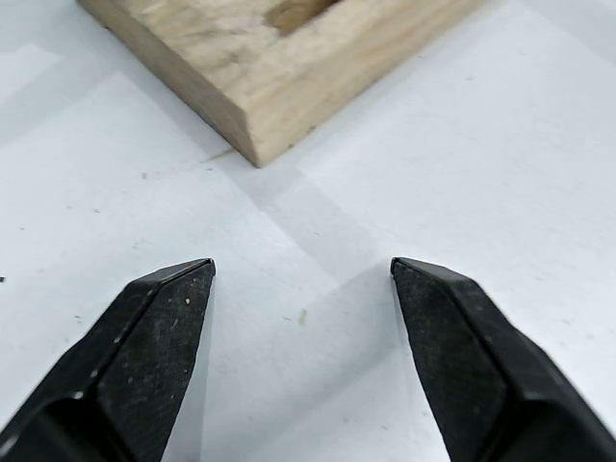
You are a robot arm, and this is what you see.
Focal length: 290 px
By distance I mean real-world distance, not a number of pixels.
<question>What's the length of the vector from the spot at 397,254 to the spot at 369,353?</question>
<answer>approximately 1.4 inches</answer>
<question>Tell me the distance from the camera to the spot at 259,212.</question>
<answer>approximately 4.5 inches</answer>
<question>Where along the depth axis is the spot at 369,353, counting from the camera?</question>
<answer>approximately 3.7 inches</answer>
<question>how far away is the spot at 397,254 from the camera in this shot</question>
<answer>approximately 4.2 inches</answer>
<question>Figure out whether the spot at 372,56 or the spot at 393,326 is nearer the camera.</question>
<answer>the spot at 393,326</answer>
